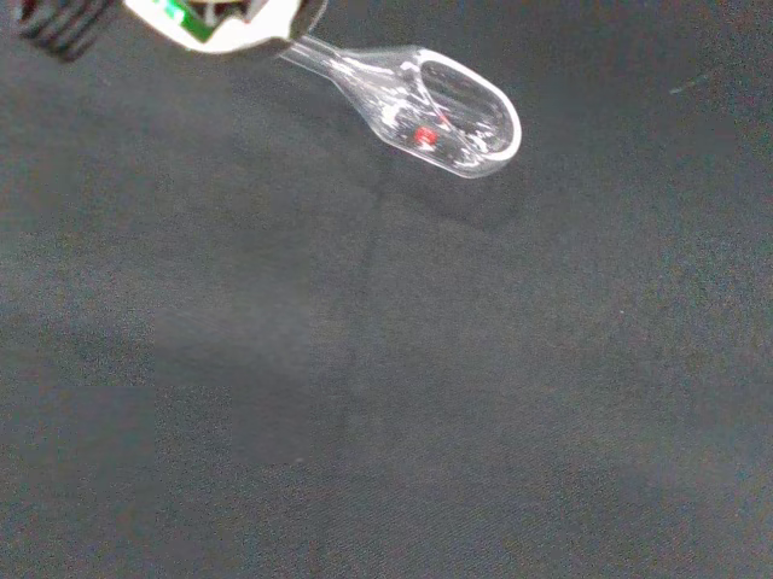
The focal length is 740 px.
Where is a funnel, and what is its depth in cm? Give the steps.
Pixel: (430, 107)
Edge pixels: (381, 139), (425, 48)
Apparent span = √((425 − 381)² + (139 − 48)²) = 101 px
Actual span ≈ 4.0 cm
Depth = focal length × actual span / apparent span = 740 × 4.0 / 101 = 29.3 cm
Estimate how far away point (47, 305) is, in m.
0.224
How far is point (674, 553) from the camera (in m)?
0.236
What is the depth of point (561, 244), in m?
0.282
